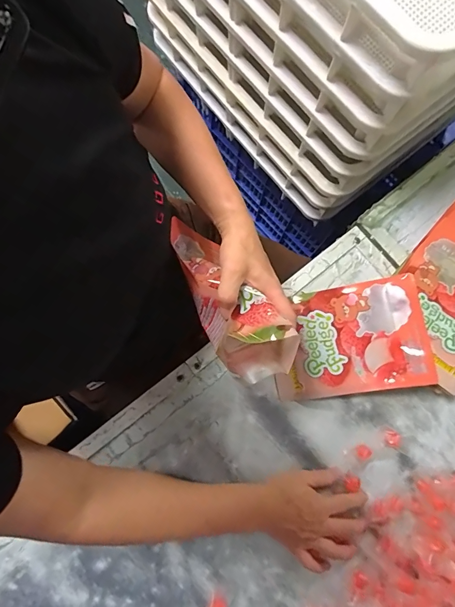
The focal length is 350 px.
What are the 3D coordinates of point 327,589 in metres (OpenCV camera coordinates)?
(0.134, 0.385, 0.476)

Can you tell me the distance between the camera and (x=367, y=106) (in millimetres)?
477

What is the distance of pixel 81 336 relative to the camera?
1.922ft

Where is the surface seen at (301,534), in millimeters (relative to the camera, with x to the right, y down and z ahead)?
(95, 297, 456)

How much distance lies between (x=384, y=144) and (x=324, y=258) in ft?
0.602

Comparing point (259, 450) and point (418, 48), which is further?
point (259, 450)

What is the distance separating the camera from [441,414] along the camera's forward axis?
1.751ft

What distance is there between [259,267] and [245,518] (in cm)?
31.9

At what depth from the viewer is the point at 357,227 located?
1.927ft

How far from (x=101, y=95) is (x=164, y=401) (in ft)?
1.315

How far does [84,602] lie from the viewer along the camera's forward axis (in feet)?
1.558

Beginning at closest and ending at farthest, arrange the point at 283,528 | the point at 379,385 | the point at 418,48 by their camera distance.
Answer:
the point at 418,48
the point at 283,528
the point at 379,385

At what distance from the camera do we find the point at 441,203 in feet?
1.949

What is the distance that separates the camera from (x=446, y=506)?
489 mm

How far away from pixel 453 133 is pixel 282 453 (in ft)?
2.942

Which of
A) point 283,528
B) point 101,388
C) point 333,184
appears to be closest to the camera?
point 283,528

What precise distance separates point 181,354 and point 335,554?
0.364 m

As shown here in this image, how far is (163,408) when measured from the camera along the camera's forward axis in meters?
0.528

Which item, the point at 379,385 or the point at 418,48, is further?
the point at 379,385

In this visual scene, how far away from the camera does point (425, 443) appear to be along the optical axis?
1.732 ft

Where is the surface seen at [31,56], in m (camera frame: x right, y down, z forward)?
(-0.118, -0.148, 0.213)

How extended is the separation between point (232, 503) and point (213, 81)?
2.542 feet

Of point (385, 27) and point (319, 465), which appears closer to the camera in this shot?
point (385, 27)
